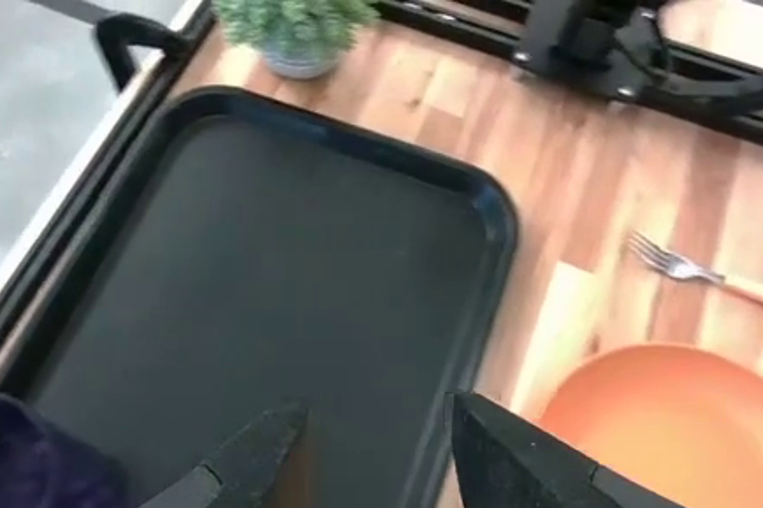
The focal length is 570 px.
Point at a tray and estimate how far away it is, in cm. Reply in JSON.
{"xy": [287, 262], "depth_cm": 51.5}
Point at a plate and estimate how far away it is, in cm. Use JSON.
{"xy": [674, 415], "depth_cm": 47.4}
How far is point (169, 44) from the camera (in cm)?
56.4
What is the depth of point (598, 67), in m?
0.568
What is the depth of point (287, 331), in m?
0.492
